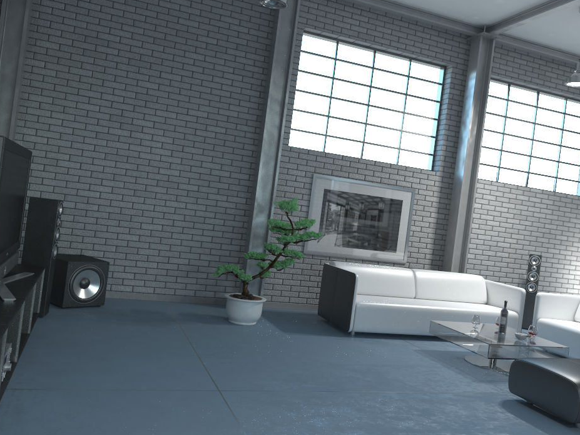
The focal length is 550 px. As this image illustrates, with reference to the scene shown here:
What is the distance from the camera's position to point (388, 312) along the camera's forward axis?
19.1 feet

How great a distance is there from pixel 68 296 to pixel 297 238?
89.9 inches

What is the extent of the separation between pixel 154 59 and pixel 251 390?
4.10m

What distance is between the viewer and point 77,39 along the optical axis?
5990 mm

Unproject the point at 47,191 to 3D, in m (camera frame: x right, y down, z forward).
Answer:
(-2.59, -0.28, 5.98)

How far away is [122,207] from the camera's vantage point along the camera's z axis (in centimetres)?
623

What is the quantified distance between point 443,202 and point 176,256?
3686 millimetres

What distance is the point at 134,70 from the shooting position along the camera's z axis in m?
6.20

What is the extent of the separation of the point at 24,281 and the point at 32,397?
1.02 m

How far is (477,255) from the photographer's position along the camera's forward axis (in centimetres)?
784

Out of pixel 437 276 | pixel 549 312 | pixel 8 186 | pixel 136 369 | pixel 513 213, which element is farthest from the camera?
pixel 513 213

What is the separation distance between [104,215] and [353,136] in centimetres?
328

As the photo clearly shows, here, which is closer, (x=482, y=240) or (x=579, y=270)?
(x=482, y=240)

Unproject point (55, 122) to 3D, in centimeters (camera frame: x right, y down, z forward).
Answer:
(-250, -102, 596)

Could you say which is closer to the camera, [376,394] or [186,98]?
[376,394]

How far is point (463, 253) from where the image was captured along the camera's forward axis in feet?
24.6

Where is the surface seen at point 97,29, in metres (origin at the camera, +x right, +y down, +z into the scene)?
(-2.09, -2.04, 6.05)

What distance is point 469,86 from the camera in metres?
7.43

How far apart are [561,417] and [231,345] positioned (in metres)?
2.58

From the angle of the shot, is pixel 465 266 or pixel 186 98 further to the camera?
pixel 465 266

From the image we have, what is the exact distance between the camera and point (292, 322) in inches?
241

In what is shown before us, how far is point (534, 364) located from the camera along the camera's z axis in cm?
402

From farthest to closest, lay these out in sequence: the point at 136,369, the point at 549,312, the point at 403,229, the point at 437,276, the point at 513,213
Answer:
1. the point at 513,213
2. the point at 403,229
3. the point at 437,276
4. the point at 549,312
5. the point at 136,369
